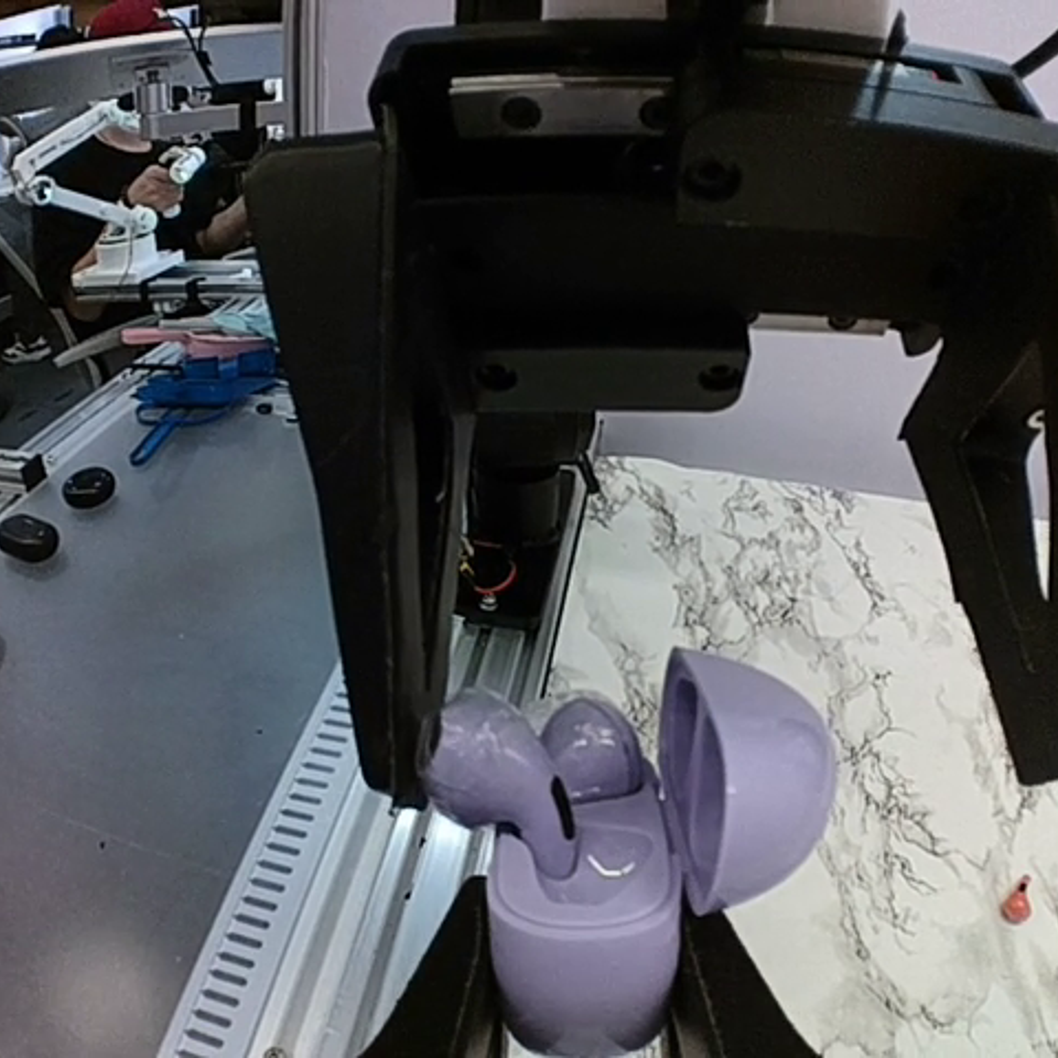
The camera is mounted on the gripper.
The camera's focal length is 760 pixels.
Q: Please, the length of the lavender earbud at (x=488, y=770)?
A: 19 millimeters
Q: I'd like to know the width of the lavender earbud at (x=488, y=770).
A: 12 millimeters
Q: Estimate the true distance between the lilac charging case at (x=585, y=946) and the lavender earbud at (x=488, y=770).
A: 23 millimeters
